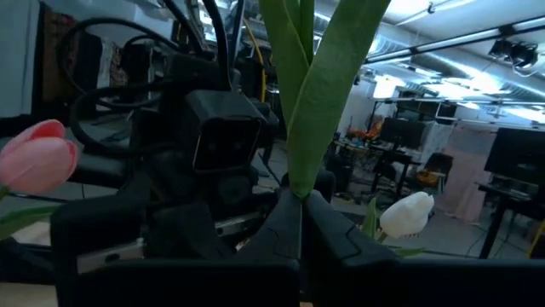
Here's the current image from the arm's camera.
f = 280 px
Q1. Find the depth of pixel column 467, row 40.
a) 1.69 meters
b) 3.64 meters
A1. b

Q2. Find the depth of pixel column 60, row 27.
a) 5.74 meters
b) 3.58 meters
c) 1.39 meters
d) 2.23 meters
A2. b

Q3. Find the depth of pixel column 355, row 218.
a) 0.78 meters
b) 0.36 meters
c) 1.68 meters
d) 3.61 meters
A3. d

Q4. Find the depth of pixel column 92, row 263.
a) 0.04 meters
b) 0.07 meters
c) 0.14 meters
A4. c

Q5. Find the depth of pixel column 374, row 89.
a) 5.24 meters
b) 2.93 meters
A5. a

Q6. Find the depth of pixel column 360, row 182.
a) 4.77 meters
b) 7.15 meters
A6. a

